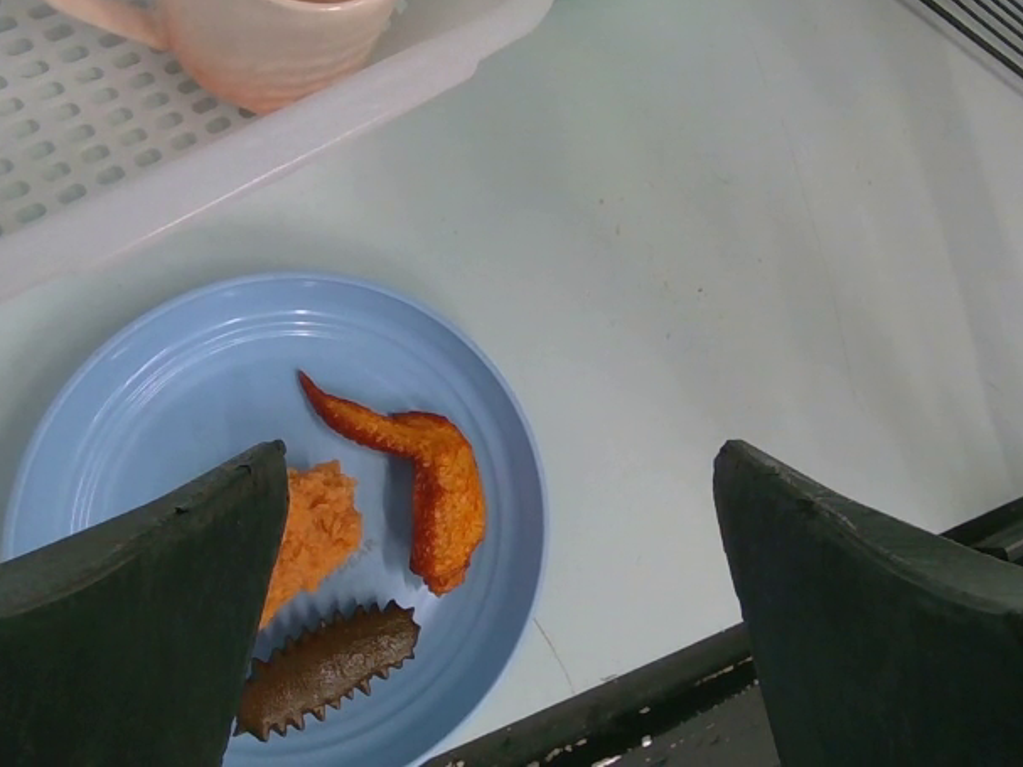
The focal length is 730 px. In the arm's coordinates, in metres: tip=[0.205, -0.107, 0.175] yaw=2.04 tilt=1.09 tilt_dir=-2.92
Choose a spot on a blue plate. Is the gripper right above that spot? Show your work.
Blue plate: pixel (125, 396)
Where the gripper would land: (345, 471)
Error right in the image: about -0.079 m
Error up in the image: about 0.028 m
Image right, in the arm's axes = (cos(yaw), sin(yaw)) = (cos(2.04), sin(2.04)) = (-0.452, 0.892)
Image up, in the arm's axes = (-sin(yaw), cos(yaw)) = (-0.892, -0.452)
Move = error right * image right + error up * image up = -0.079 * (-0.452, 0.892) + 0.028 * (-0.892, -0.452) = (0.011, -0.083) m
Goal = tip + move = (0.205, -0.107) + (0.011, -0.083) = (0.216, -0.190) m
Distance to move = sqrt(0.011^2 + (-0.083)^2) = 0.084 m
Lined up (within 0.02 m)? 0.084 >= 0.02, so no
